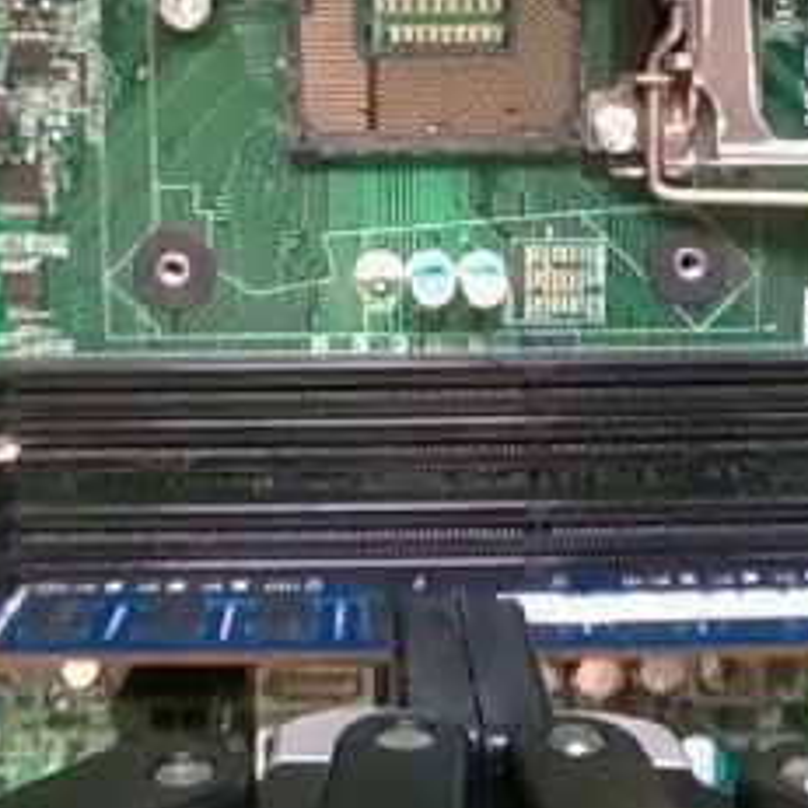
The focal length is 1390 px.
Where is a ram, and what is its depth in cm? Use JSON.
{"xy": [746, 610], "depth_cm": 19.0}
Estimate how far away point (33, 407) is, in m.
0.198
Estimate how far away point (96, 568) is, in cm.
20.0
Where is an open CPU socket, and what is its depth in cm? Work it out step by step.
Location: (435, 5)
Opposite edges: (295, 6), (578, 6)
Apparent size = 578 - 295 = 283 px
Real size ≈ 4.0 cm
Distance from the camera = focal length × real size / apparent size = 1390 × 4.0 / 283 = 19.6 cm
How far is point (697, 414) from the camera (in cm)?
20.0
